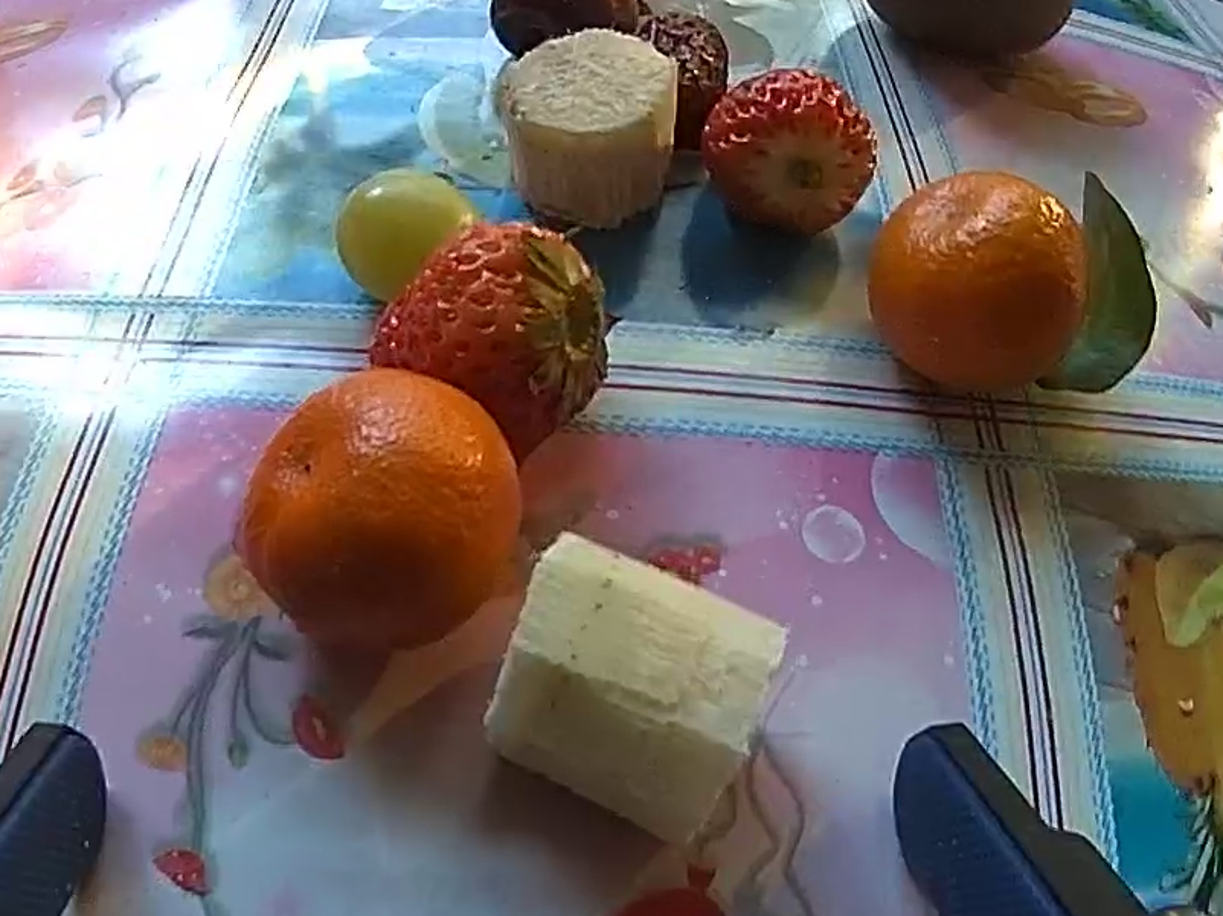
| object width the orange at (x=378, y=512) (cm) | 3 |
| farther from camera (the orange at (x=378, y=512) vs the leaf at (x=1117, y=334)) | leaf |
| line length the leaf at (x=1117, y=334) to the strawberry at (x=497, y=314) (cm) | 10 |
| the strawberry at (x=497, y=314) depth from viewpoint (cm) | 11 |
